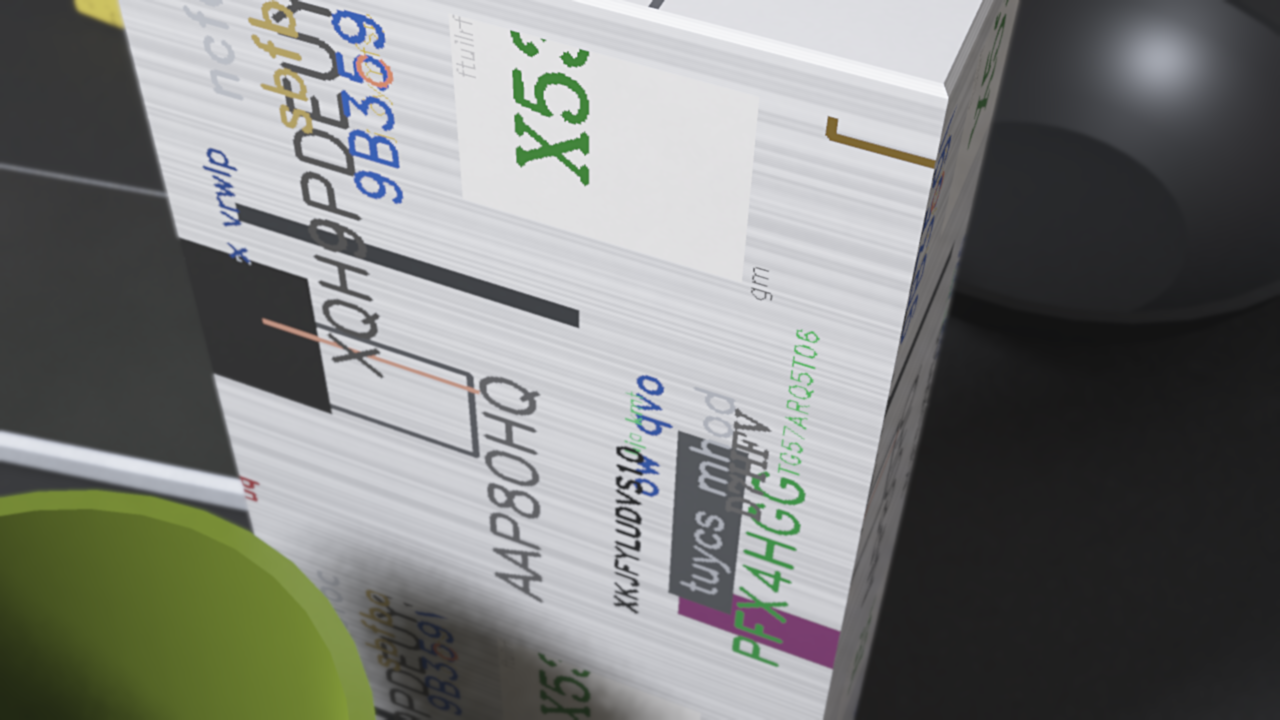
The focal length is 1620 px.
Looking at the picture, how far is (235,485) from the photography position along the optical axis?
0.31 m

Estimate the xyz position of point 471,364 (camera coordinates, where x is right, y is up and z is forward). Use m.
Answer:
(-0.020, -0.001, 0.193)

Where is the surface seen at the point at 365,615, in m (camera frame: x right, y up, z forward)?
(-0.042, -0.039, 0.247)

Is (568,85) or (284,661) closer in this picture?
(568,85)

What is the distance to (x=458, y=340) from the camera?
19.1cm

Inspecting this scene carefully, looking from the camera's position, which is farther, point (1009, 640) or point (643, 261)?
point (1009, 640)

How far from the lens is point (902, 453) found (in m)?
0.21

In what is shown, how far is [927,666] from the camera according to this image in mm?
293

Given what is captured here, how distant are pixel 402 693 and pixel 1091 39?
0.24 meters

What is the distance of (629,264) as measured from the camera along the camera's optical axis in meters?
0.17

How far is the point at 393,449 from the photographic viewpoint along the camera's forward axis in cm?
21.2

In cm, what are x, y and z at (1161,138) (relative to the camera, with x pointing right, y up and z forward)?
(12.4, 5.3, 38.5)

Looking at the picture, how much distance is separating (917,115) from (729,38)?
18 mm

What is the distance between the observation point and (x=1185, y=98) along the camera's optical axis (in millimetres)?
384

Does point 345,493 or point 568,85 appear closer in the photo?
point 568,85

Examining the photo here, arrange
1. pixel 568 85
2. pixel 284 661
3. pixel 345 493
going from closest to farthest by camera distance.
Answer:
pixel 568 85 → pixel 284 661 → pixel 345 493

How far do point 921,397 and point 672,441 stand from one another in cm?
4.0

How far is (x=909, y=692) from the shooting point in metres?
0.29

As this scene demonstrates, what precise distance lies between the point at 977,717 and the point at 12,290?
8.47 inches

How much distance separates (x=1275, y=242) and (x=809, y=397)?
0.696 ft

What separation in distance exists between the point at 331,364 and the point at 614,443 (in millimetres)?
39

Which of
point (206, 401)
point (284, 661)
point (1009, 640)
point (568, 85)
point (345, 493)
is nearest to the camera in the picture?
point (568, 85)

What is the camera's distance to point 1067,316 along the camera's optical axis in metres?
0.31
